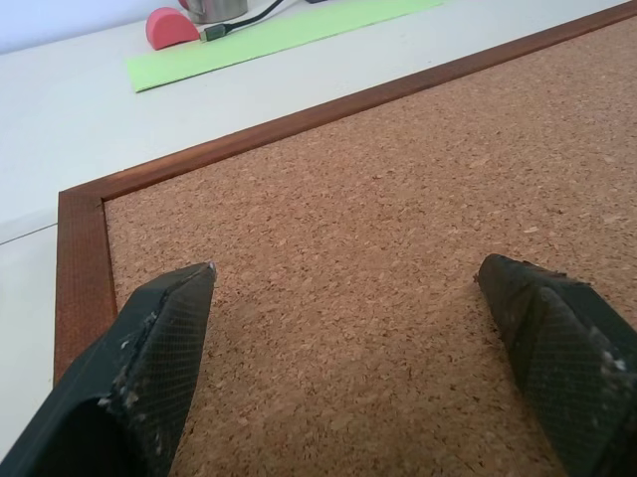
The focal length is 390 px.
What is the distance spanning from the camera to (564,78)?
0.200 meters

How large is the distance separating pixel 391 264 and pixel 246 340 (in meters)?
0.048

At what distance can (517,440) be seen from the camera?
8.1 cm

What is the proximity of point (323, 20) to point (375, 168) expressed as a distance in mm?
279

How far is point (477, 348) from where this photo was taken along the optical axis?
0.319 feet

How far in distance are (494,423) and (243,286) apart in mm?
77

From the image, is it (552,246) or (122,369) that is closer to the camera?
(122,369)

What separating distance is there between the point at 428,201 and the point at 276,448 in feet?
0.309

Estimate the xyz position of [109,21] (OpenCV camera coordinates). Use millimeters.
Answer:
(-250, -261, 467)

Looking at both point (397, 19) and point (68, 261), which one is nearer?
point (68, 261)

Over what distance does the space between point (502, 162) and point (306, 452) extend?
0.125 metres

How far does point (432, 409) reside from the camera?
88 millimetres

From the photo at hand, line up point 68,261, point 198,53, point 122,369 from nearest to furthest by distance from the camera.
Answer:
point 122,369 < point 68,261 < point 198,53

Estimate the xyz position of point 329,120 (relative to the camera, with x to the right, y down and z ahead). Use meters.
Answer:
(0.005, -0.060, 0.200)

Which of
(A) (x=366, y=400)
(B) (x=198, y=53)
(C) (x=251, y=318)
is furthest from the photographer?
(B) (x=198, y=53)

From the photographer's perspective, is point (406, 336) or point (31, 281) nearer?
point (406, 336)

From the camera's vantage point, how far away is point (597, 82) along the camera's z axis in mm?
191

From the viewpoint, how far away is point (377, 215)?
0.456 ft

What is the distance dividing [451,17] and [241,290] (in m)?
0.322

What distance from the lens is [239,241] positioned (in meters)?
0.139

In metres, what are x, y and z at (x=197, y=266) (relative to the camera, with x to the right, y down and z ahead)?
(-0.031, 0.007, 0.101)

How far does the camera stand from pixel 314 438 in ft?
0.284

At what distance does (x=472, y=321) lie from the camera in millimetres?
103
